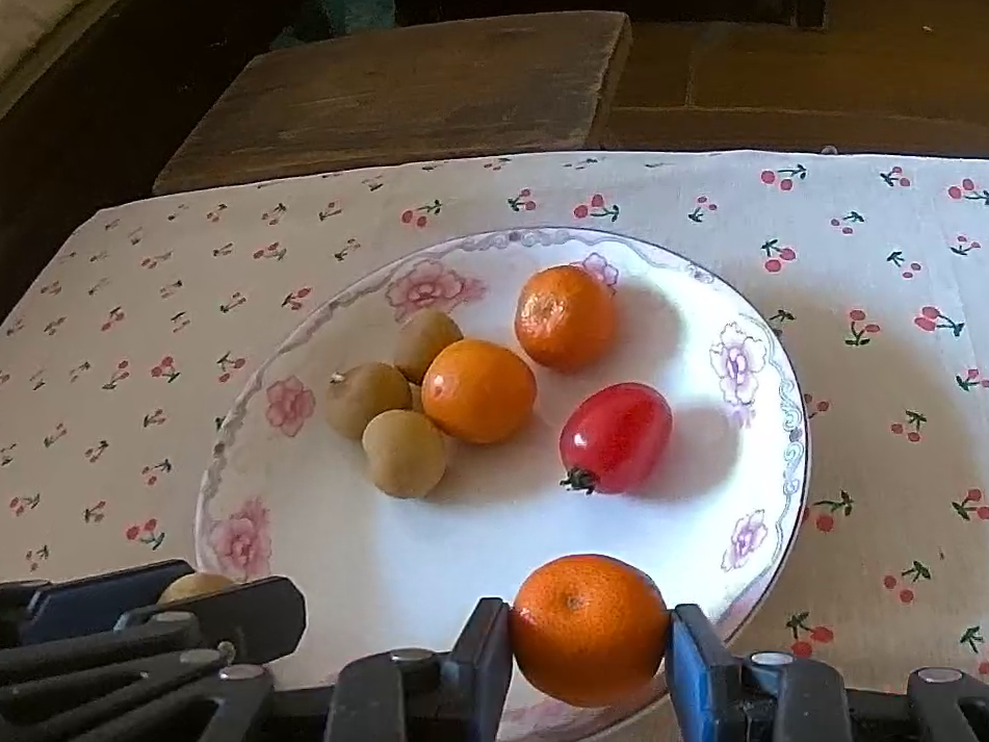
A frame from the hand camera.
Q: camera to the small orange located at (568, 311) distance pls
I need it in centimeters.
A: Somewhere near 24.4 cm.
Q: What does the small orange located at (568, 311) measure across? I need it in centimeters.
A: Best guess: 3.2 cm.
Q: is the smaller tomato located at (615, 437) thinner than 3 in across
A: Yes
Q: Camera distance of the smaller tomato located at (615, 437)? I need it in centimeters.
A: The depth is 22.1 cm.
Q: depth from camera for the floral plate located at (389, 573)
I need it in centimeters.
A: The floral plate located at (389, 573) sits about 23.2 cm away.
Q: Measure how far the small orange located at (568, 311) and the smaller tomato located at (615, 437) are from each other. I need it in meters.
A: Straight line: 0.048 m.
